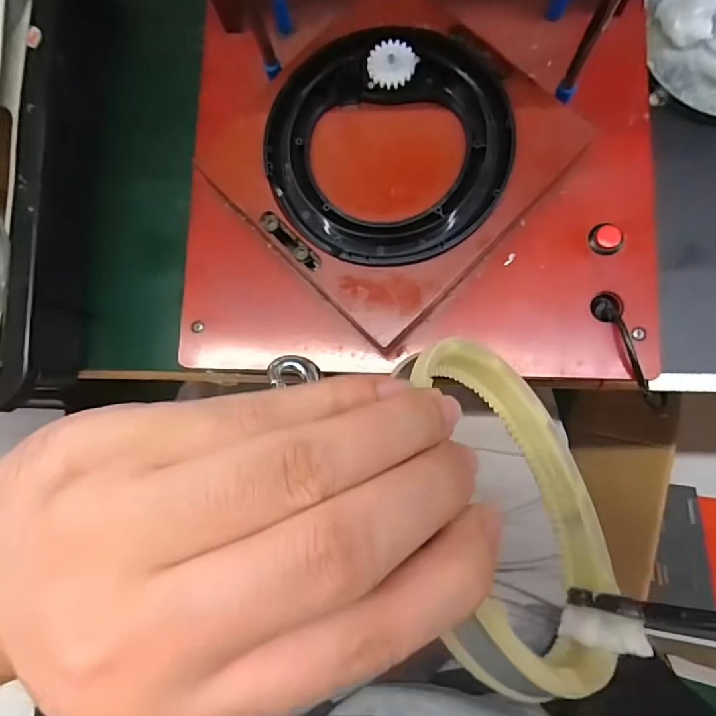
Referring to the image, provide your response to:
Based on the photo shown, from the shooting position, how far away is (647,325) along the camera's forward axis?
0.273m

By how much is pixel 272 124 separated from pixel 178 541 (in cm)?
23.9

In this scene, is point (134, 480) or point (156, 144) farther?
point (156, 144)

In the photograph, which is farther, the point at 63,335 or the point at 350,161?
the point at 63,335

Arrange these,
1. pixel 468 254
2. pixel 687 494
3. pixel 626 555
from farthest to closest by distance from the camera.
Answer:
pixel 687 494, pixel 626 555, pixel 468 254

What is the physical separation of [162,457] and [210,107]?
28.0cm

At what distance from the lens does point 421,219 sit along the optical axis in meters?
0.257

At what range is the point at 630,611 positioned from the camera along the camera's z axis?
161mm

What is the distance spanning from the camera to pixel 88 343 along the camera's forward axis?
1.147ft

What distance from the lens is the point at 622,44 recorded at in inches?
11.50

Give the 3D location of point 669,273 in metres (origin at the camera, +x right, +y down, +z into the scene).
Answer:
(0.210, -0.057, 0.326)

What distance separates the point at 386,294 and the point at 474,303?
59 mm

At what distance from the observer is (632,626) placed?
160mm

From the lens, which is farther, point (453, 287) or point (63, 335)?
point (63, 335)

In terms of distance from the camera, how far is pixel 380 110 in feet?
0.883

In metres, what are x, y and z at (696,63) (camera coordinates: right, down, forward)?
(0.229, -0.200, 0.327)

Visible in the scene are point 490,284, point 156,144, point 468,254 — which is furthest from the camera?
point 156,144

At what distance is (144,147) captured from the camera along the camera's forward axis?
1.226ft

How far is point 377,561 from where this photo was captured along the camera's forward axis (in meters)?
0.098

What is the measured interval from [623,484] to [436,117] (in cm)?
65.8

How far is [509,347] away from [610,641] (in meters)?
0.155

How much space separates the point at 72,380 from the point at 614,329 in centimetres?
35.5

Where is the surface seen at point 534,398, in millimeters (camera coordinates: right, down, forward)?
(82, 19, 224)
